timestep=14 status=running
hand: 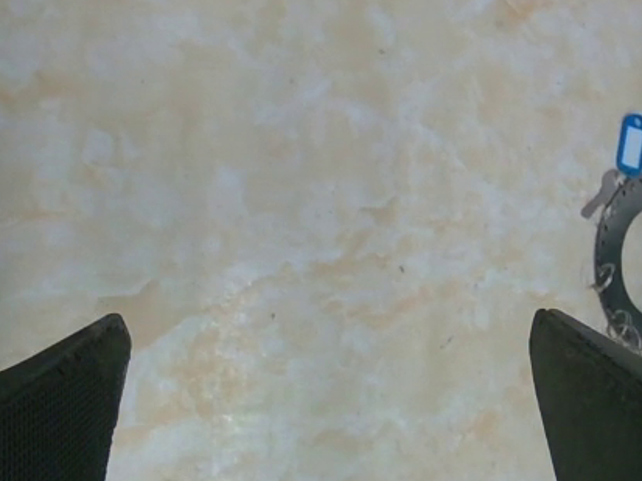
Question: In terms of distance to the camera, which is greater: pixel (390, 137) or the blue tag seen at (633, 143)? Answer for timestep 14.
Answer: blue tag seen at (633, 143)

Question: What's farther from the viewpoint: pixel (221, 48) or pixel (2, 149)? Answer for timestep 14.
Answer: pixel (221, 48)

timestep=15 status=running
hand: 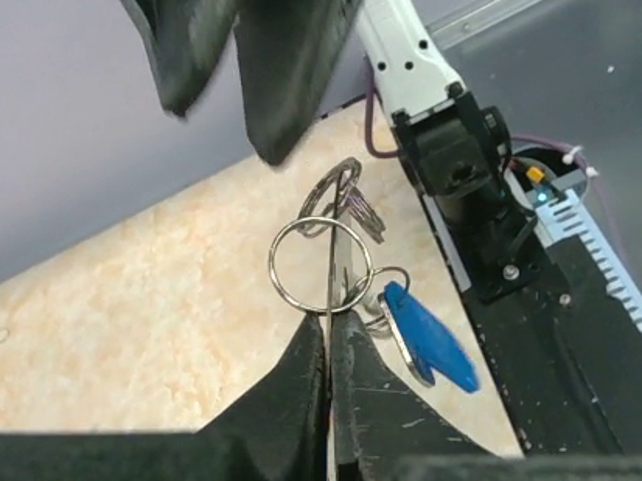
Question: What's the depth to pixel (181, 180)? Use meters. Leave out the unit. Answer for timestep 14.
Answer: 0.325

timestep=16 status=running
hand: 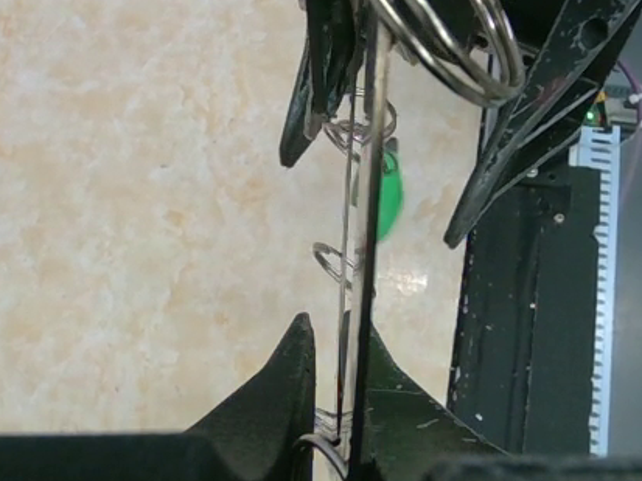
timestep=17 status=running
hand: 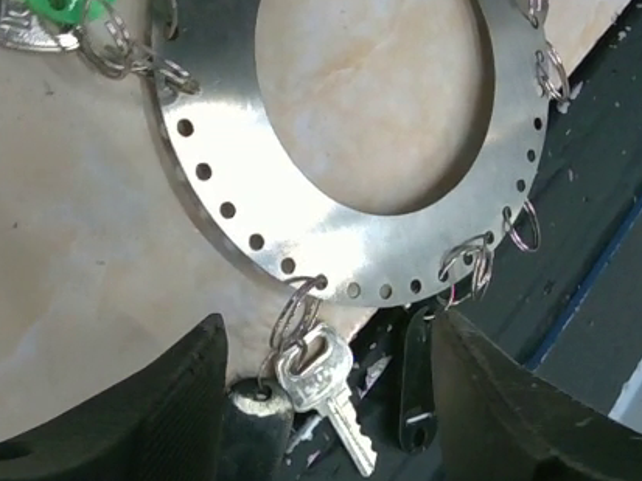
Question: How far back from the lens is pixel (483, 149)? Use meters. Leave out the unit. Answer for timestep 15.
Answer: 0.520

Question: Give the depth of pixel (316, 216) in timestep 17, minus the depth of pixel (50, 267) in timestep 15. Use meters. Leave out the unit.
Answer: -0.723

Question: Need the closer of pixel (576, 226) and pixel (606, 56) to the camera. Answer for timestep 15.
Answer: pixel (576, 226)

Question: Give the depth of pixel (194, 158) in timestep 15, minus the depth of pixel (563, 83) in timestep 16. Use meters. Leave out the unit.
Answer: 0.713

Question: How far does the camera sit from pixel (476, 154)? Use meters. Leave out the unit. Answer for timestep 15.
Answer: 0.520

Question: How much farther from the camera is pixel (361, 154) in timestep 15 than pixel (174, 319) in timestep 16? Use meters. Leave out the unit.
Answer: 0.152

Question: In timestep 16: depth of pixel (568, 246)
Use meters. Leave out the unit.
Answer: 0.605

